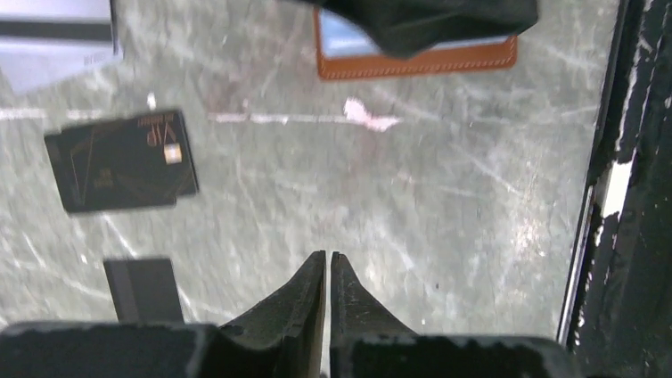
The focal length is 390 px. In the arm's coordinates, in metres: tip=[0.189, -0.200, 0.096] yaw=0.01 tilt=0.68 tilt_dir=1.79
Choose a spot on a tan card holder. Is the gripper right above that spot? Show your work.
Tan card holder: pixel (488, 57)
Spot straight below the gripper: (359, 213)
Gap right in the image ≈ 0.067 m
Gap up in the image ≈ 0.087 m
Image right, in the arm's axes = (cos(yaw), sin(yaw)) = (cos(0.01), sin(0.01)) = (1.000, 0.010)
Image up, in the arm's axes = (-sin(yaw), cos(yaw)) = (-0.010, 1.000)
Move = gap right × image right + gap up × image up = 0.067 × (1.000, 0.010) + 0.087 × (-0.010, 1.000) = (0.066, 0.088) m
New position = tip + move = (0.189, -0.200) + (0.066, 0.088) = (0.255, -0.112) m
Distance to move = √(0.066² + 0.088²) = 0.110 m
Lined up (within 0.02 m)? 0.110 ≥ 0.02, so no
